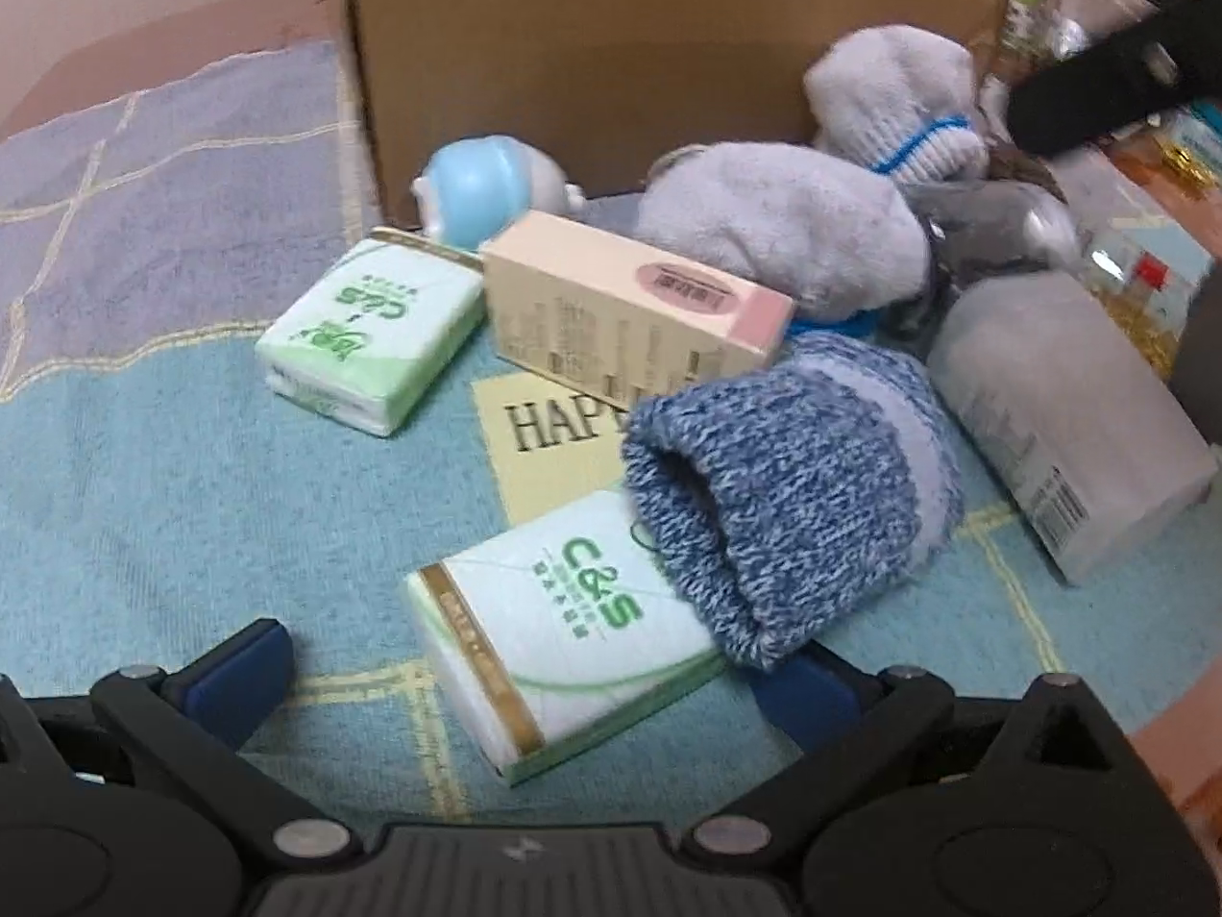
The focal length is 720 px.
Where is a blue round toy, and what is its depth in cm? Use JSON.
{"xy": [478, 187], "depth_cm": 20.6}
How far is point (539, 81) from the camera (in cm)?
21.5
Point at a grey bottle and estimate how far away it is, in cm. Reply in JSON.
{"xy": [1079, 408], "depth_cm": 14.6}
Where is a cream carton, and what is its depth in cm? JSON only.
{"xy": [627, 303], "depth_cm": 16.5}
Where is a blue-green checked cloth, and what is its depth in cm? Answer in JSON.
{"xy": [51, 408], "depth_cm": 20.0}
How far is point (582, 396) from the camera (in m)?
0.199
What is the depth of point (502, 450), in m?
0.188
